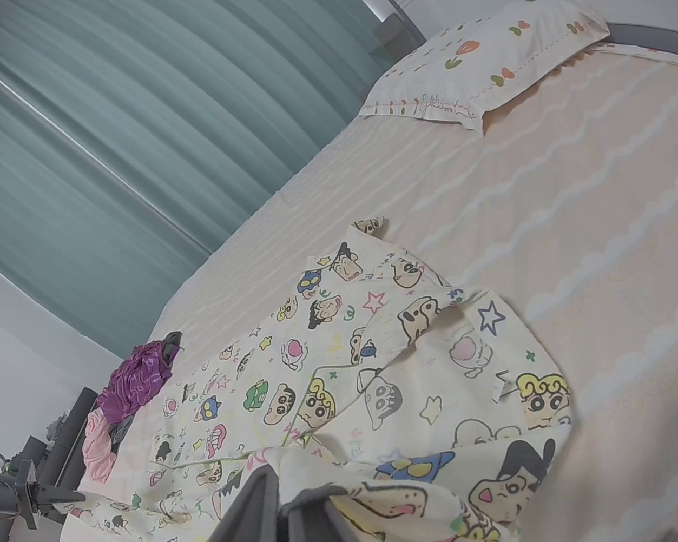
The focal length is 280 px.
Point (238, 77) is at a depth of 1.27 m.
Of the two, point (198, 389) and point (174, 205), the one nearest the camera is point (198, 389).
The camera is separated from point (254, 96) by 1.33 m.
